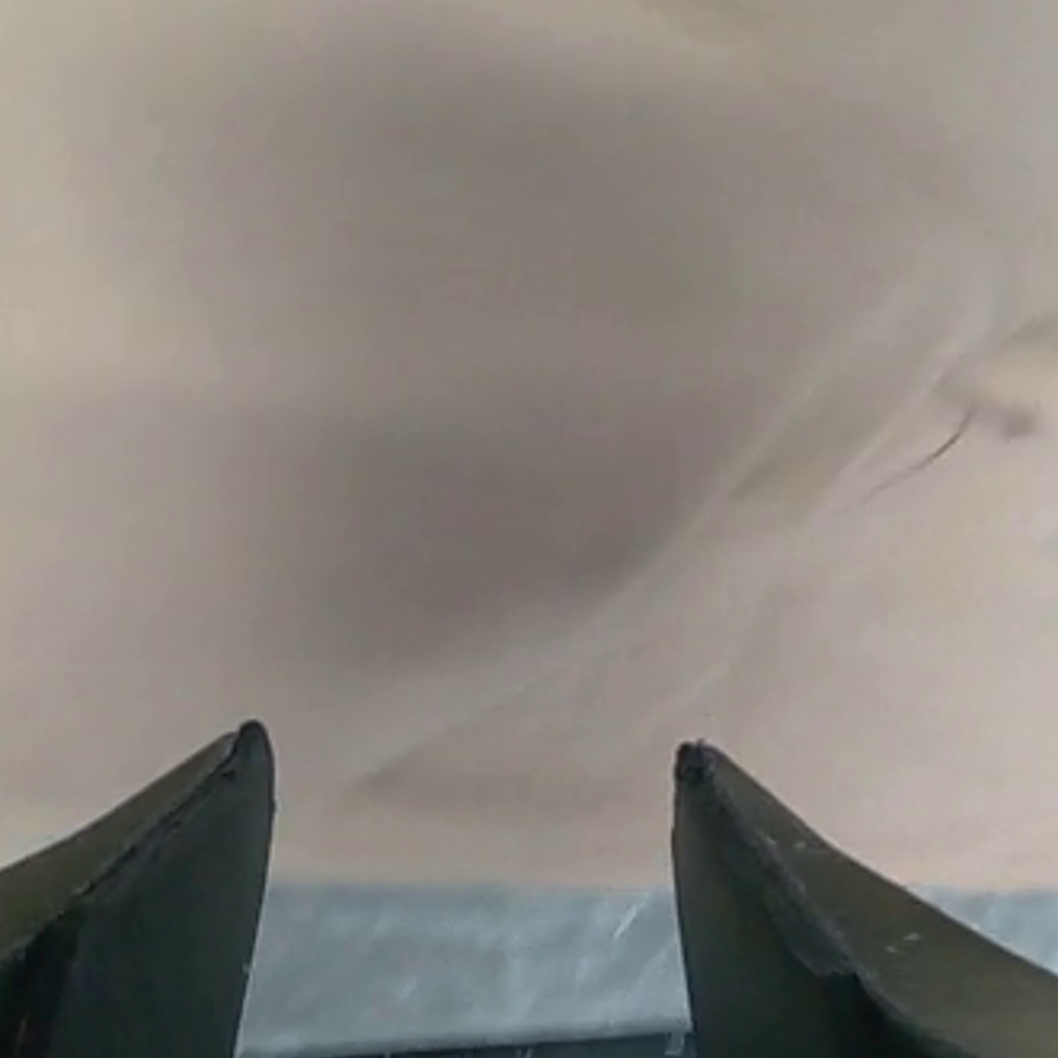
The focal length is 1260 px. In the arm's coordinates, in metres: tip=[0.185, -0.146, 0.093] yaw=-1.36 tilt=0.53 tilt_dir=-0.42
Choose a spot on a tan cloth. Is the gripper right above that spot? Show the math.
Tan cloth: pixel (896, 321)
Going straight down, the gripper lands at: (335, 517)
Error right in the picture ~ 0.104 m
Error up in the picture ~ 0.030 m
Picture right, in the arm's axes = (cos(yaw), sin(yaw)) = (cos(-1.36), sin(-1.36)) = (0.209, -0.978)
Picture up, in the arm's axes = (-sin(yaw), cos(yaw)) = (0.978, 0.209)
Move = error right * picture right + error up * picture up = 0.104 * (0.209, -0.978) + 0.030 * (0.978, 0.209) = (0.051, -0.095) m
Target = tip + move = (0.185, -0.146) + (0.051, -0.095) = (0.236, -0.241) m
Length of the move = sqrt(0.051**2 + (-0.095)**2) = 0.108 m
Lined up (within 0.02 m)? 0.108 >= 0.02, so no
